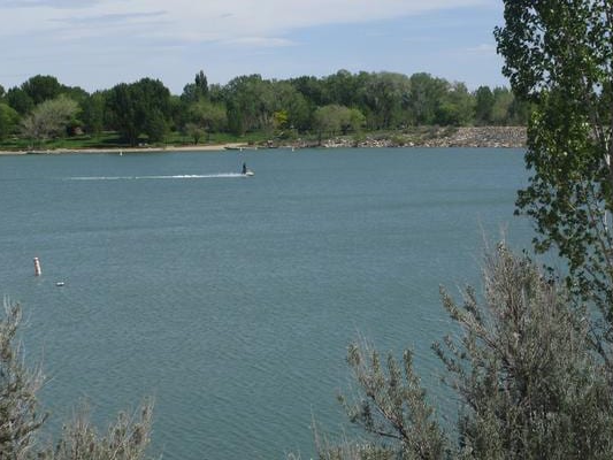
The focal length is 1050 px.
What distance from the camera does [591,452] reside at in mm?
10224

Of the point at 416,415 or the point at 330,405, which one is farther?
the point at 330,405

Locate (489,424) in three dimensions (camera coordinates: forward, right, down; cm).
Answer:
(1068, 186, 198)

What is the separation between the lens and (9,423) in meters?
13.1

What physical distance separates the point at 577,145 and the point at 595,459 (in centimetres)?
734

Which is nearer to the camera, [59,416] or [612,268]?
[612,268]

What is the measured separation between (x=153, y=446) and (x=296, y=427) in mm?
3117

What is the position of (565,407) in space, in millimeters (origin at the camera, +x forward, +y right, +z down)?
(10896, 2684, 1843)

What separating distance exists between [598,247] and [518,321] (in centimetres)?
470

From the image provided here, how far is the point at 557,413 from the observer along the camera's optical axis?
11.1m

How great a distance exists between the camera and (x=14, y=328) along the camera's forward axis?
1442 centimetres

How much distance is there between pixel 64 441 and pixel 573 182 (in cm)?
867

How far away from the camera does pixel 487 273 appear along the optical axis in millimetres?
13554

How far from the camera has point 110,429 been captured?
43.8 ft

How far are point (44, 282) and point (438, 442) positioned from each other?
107 ft

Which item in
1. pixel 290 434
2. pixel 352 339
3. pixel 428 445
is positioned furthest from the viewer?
pixel 352 339

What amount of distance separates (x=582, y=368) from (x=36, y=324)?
2467cm

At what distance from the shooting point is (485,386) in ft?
39.3

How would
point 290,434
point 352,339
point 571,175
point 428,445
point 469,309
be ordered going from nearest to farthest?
point 428,445, point 469,309, point 571,175, point 290,434, point 352,339

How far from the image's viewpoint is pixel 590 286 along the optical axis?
16218 mm

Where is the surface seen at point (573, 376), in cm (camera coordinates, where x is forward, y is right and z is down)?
(1149, 292, 160)

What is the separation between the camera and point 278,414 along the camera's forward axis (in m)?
23.7

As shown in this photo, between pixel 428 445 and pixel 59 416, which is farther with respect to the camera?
pixel 59 416
